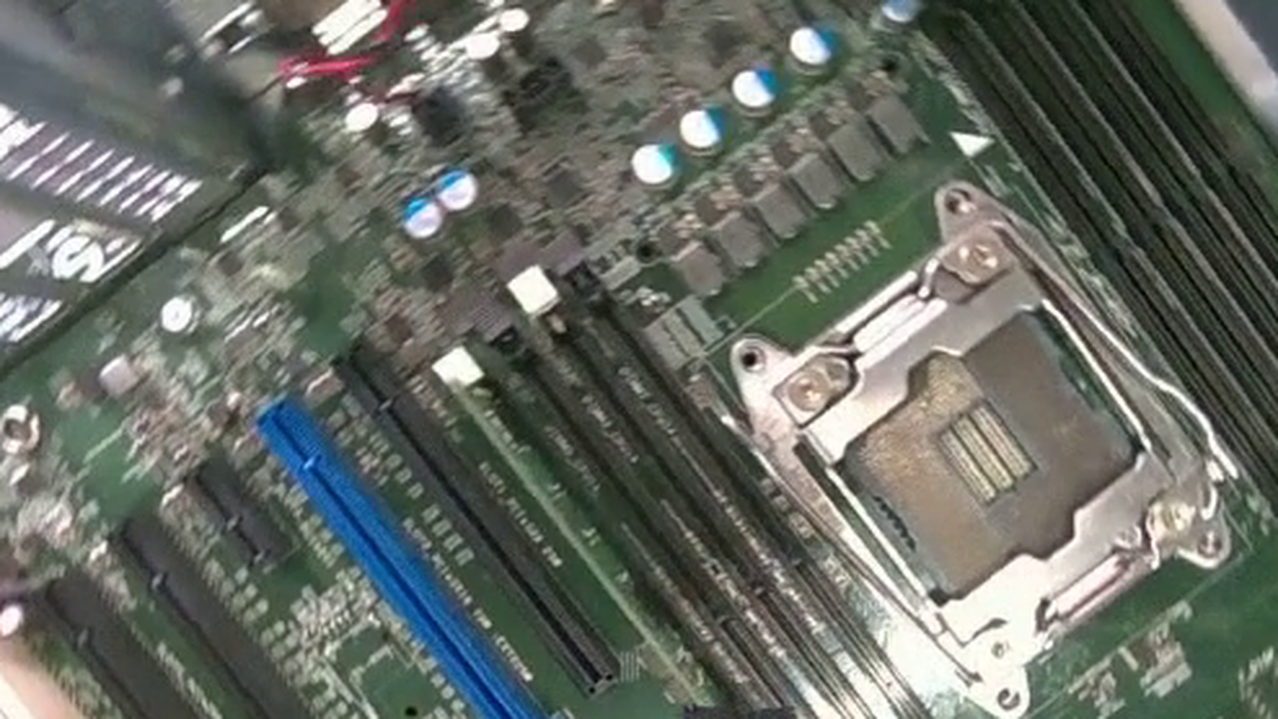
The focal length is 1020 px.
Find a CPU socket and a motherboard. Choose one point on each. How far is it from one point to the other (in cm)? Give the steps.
CPU socket: pixel (997, 459), depth: about 22.1 cm
Motherboard: pixel (800, 303), depth: about 22.1 cm
Offset across the image: about 5.4 cm
Depth offset = 22.1 - 22.1 = 0.0 cm
Distance = sqrt(offset across the image^2 + depth offset^2) = sqrt(5.4^2 + 0.0^2) = 5.4 cm
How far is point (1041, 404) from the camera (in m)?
0.220
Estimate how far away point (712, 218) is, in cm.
21.9
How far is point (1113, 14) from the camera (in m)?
0.216
